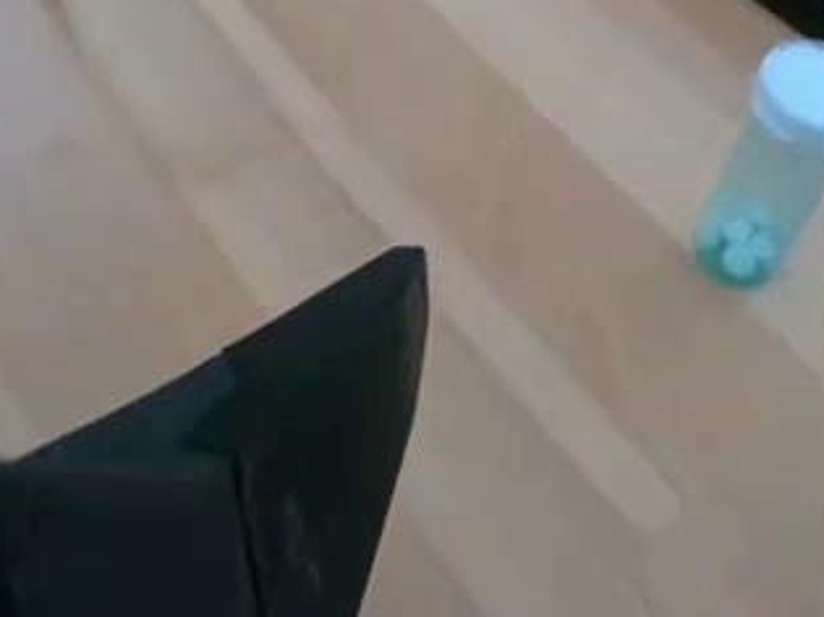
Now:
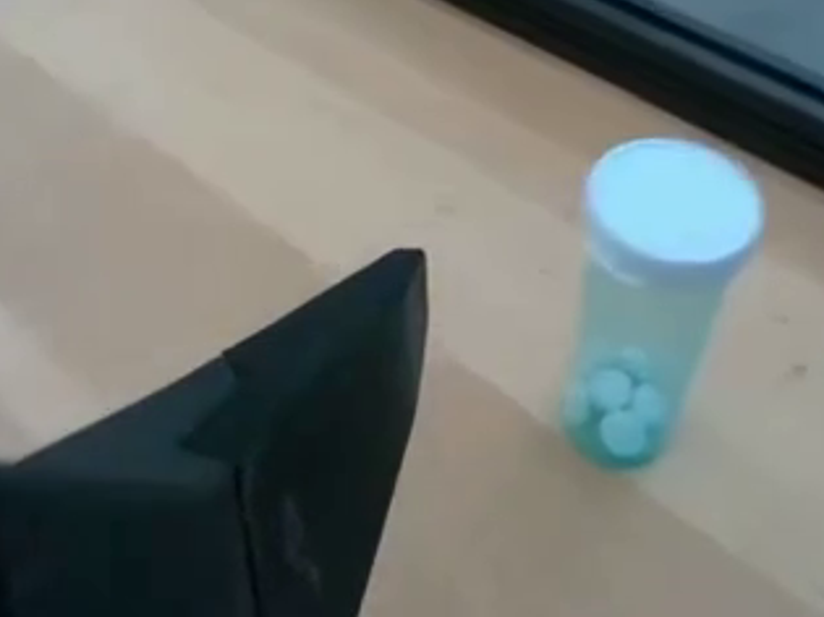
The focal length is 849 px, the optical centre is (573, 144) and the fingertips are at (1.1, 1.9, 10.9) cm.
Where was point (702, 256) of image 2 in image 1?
out of view
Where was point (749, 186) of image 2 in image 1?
out of view
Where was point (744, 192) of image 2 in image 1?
out of view
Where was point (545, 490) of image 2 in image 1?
[670, 299]
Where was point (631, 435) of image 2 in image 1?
[745, 262]
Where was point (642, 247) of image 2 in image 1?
[795, 112]
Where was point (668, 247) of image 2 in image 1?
[813, 117]
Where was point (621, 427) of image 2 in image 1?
[739, 256]
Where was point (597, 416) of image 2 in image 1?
[723, 245]
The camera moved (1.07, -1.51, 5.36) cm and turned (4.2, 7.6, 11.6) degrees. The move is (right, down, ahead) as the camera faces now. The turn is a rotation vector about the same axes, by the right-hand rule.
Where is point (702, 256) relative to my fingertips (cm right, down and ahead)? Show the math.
Same point in image 1: out of view, so can't triangulate
Depth by eye: about 12.2 cm
Right of the camera = (x - centre x) * depth / focal length = (702 - 573) * 12.2 / 849 = 1.9 cm
Down from the camera = (y - centre y) * depth / focal length = (256 - 144) * 12.2 / 849 = 1.6 cm
Offset = (right, down, depth) - fingertips = (1.9, 1.6, 12.2) - (1.1, 1.9, 10.9) = (0.8, -0.3, 1.3) cm
Would closing now pinch that exact spot? maybe
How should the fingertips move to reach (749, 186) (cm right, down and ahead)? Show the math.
Same point in image 1: out of view, so can't triangulate
Depth by eye: about 13.2 cm
Right of the camera = (x - centre x) * depth / focal length = (749 - 573) * 13.2 / 849 = 2.7 cm
Down from the camera = (y - centre y) * depth / focal length = (186 - 144) * 13.2 / 849 = 0.7 cm
Offset = (right, down, depth) - fingertips = (2.7, 0.7, 13.2) - (1.1, 1.9, 10.9) = (1.6, -1.2, 2.3) cm
Would closing now pinch that exact spot? no
